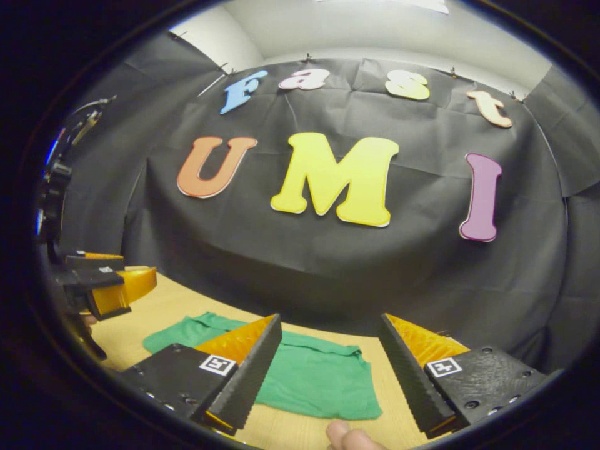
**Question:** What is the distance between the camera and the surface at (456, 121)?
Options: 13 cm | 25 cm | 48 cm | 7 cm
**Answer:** 48 cm

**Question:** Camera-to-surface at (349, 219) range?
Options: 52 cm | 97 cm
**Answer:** 52 cm

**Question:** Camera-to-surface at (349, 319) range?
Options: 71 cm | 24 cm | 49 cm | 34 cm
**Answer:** 49 cm

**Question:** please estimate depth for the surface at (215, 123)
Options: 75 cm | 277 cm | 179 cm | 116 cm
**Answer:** 75 cm

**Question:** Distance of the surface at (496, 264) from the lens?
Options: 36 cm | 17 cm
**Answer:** 36 cm

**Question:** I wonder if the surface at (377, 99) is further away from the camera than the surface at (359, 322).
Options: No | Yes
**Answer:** Yes

